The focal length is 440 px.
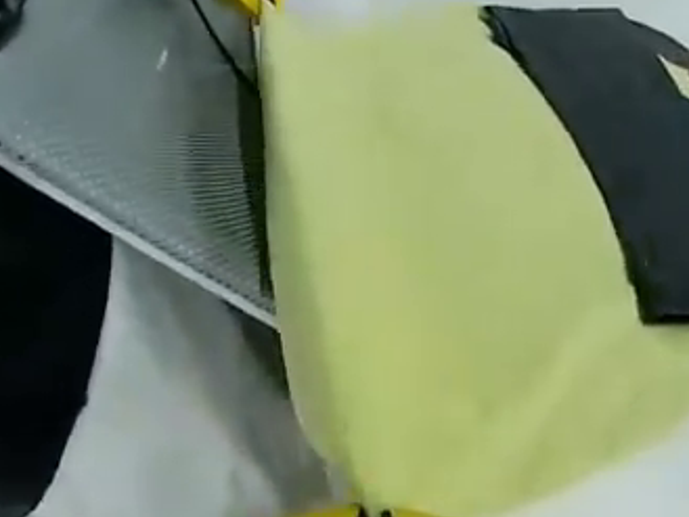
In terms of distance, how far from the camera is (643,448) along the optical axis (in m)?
0.12

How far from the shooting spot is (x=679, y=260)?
174 millimetres

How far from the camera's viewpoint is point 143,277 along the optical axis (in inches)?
8.50

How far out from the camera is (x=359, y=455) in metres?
0.12

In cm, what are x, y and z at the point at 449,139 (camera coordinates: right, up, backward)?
(5.1, 6.0, -21.2)

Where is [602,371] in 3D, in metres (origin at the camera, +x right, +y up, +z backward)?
(0.096, -0.041, -0.141)

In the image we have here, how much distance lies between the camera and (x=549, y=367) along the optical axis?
14.2 centimetres

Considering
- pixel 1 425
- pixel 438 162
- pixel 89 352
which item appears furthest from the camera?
pixel 438 162

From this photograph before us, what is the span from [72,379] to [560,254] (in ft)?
0.69

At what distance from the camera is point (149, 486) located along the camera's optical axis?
168mm

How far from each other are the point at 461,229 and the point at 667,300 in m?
0.10

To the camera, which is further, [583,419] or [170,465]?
[170,465]

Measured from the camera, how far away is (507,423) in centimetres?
13.1

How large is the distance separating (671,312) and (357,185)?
154mm

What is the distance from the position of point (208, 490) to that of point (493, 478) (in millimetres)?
134

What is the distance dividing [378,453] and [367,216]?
91 mm

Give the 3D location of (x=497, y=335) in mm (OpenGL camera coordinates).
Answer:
(54, -27, -149)

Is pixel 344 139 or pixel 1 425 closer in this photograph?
pixel 1 425

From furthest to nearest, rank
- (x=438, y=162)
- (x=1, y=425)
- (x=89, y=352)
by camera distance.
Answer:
(x=438, y=162), (x=89, y=352), (x=1, y=425)

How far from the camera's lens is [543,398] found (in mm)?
136

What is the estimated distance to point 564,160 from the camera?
209 mm

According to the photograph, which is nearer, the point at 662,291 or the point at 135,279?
the point at 662,291
